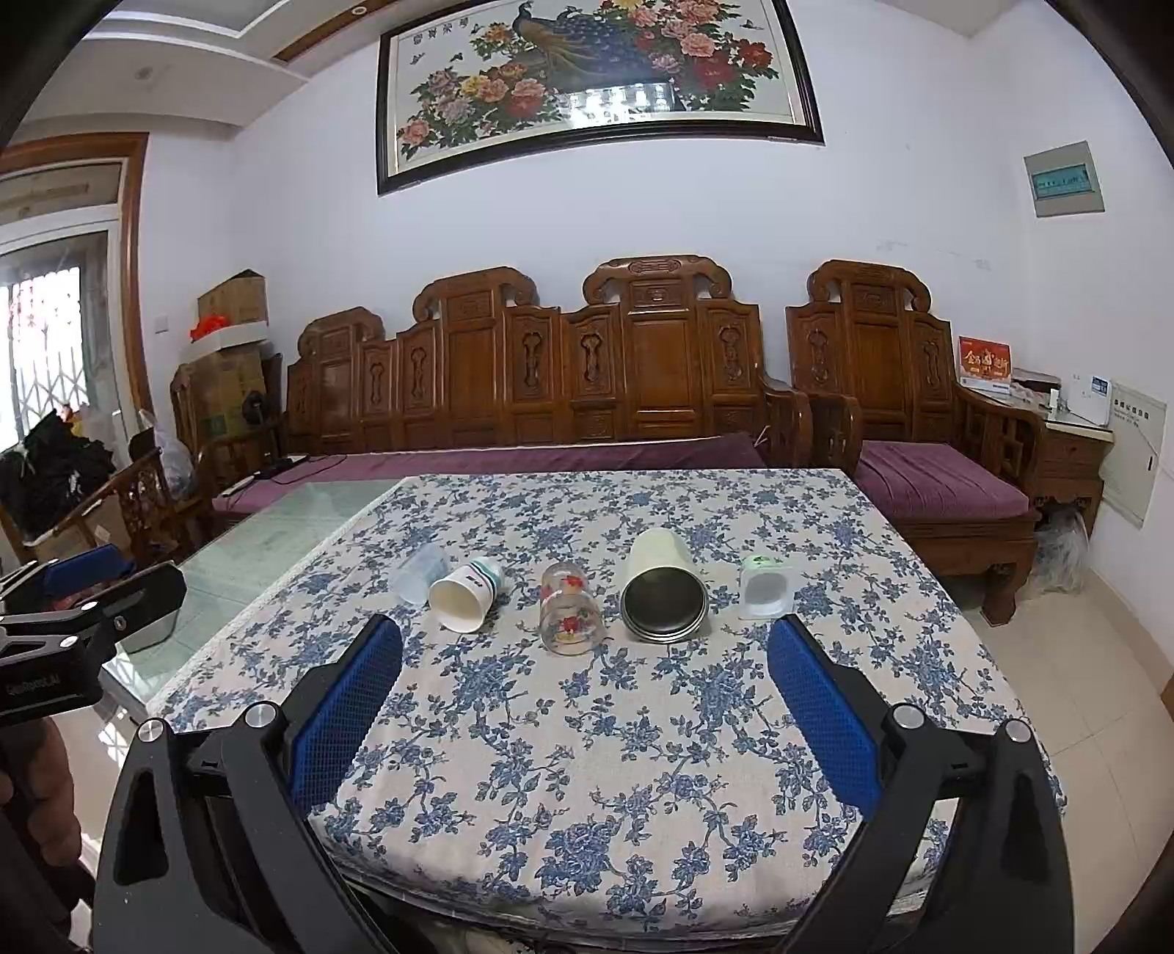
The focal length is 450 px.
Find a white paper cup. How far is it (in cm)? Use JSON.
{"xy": [462, 597], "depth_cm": 47.8}
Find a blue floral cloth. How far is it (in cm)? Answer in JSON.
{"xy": [613, 793], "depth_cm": 29.0}
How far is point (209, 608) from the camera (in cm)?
53.7
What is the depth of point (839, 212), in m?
1.209
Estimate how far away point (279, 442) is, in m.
1.817
